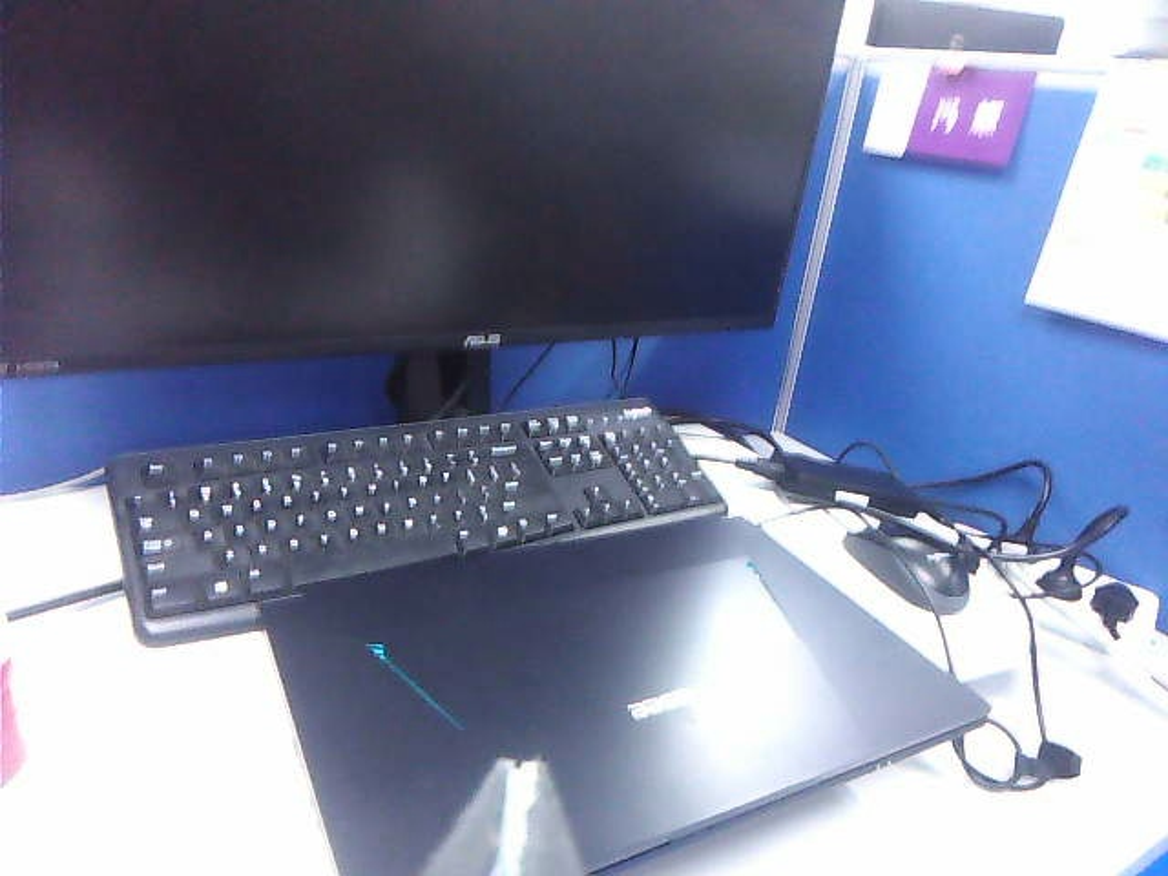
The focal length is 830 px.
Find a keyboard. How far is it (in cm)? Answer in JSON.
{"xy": [393, 499], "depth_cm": 59.4}
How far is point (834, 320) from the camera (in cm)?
94.9
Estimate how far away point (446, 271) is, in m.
0.589
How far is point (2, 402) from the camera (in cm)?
57.6
